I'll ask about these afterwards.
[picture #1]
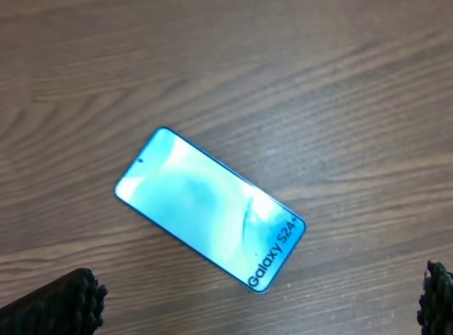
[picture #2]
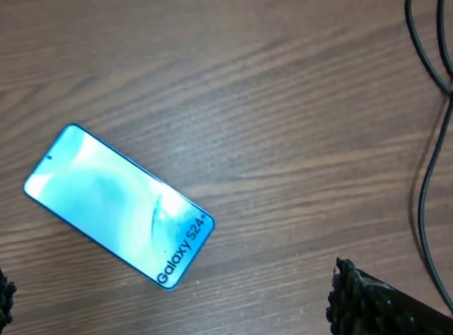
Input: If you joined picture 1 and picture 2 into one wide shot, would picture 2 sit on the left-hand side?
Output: No
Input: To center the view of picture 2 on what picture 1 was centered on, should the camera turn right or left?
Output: Left
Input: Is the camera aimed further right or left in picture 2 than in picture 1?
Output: Right
